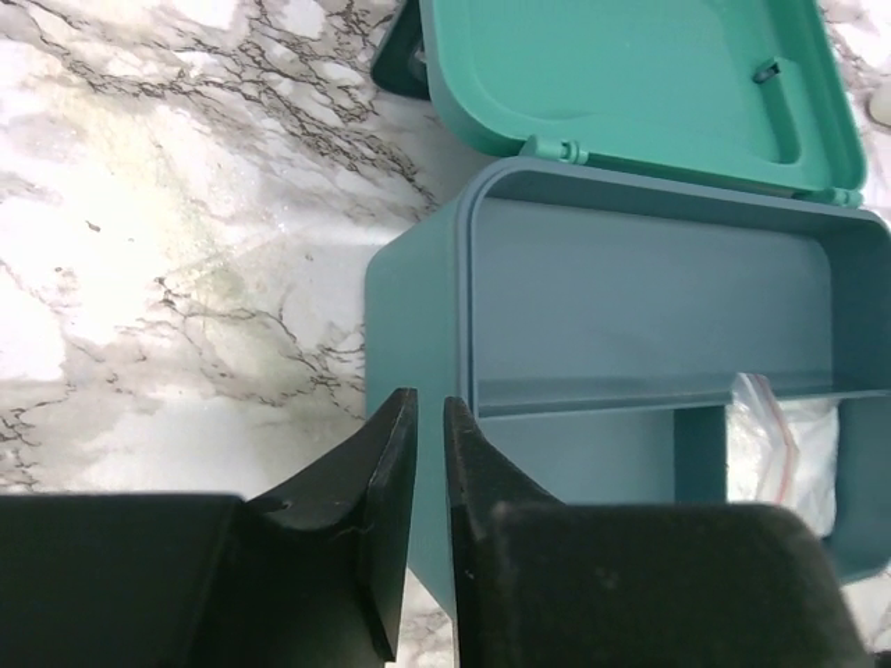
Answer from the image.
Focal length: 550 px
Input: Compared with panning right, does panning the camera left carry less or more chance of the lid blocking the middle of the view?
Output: less
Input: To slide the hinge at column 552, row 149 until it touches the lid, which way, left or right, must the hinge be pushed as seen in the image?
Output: right
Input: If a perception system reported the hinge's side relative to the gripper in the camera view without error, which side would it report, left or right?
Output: right
